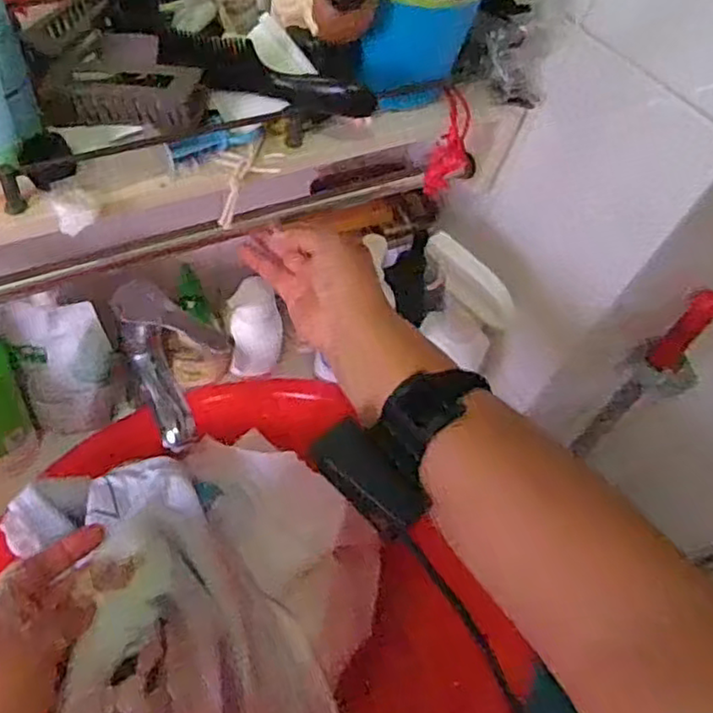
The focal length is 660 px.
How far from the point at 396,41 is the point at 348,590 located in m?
0.44

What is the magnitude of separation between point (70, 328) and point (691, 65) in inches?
18.90

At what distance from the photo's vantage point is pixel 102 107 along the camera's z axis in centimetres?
37.6

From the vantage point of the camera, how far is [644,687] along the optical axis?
13.15 inches

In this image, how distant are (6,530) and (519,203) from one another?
502 mm

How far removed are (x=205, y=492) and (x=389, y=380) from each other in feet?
0.84

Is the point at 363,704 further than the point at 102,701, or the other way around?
the point at 363,704

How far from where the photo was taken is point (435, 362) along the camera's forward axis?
0.43 meters

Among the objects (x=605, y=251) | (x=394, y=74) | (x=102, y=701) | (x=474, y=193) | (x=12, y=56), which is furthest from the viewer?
(x=474, y=193)

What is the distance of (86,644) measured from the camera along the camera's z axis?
37.5 centimetres

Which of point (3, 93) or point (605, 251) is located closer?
point (3, 93)

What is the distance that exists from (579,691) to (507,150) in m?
0.38

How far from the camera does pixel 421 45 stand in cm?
42.7

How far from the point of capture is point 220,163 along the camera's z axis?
40.4 centimetres

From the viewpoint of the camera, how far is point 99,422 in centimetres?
64.8

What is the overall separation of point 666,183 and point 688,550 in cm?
62.9

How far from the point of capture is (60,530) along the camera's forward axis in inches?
21.33

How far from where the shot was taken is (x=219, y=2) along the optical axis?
1.434 feet

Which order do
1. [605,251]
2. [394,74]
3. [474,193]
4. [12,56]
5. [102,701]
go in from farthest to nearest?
[474,193] → [605,251] → [394,74] → [102,701] → [12,56]

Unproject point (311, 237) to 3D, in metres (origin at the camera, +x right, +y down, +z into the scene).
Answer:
(-0.034, -0.089, 0.474)

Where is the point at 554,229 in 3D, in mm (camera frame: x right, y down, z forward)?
(158, -108, 555)

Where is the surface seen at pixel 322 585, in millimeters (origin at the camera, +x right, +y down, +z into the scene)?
(-33, 181, 575)

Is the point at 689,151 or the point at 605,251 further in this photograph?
the point at 605,251
